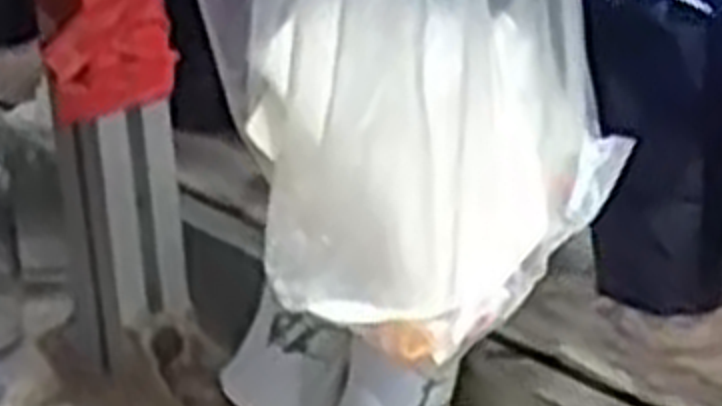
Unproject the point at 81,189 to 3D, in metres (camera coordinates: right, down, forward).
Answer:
(-0.129, -0.006, 0.739)

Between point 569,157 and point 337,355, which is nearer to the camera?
point 569,157

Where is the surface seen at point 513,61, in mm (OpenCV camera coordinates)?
(51, -47, 539)

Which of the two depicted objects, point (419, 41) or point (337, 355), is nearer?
point (419, 41)

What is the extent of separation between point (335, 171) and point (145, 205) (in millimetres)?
306

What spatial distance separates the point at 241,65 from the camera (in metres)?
0.518

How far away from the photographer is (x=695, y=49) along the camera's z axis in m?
0.756

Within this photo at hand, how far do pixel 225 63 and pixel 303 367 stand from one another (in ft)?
0.819

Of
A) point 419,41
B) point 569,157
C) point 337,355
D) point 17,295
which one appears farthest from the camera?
point 17,295

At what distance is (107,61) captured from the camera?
708 millimetres

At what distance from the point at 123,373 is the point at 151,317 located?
0.030 metres

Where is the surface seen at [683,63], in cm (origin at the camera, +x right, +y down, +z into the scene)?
(15.0, -6.5, 75.6)

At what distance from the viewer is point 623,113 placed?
0.765 metres

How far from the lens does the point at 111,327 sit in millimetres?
751

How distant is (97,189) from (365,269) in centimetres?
29.3

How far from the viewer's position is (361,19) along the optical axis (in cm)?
45.3

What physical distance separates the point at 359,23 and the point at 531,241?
0.452 feet

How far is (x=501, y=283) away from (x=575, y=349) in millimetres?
210

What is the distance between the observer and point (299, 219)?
0.460 meters

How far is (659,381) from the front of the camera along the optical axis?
713mm

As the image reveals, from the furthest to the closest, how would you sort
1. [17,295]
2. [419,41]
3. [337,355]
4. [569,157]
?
[17,295] > [337,355] > [569,157] > [419,41]

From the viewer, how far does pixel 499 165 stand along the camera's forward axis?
0.523 m
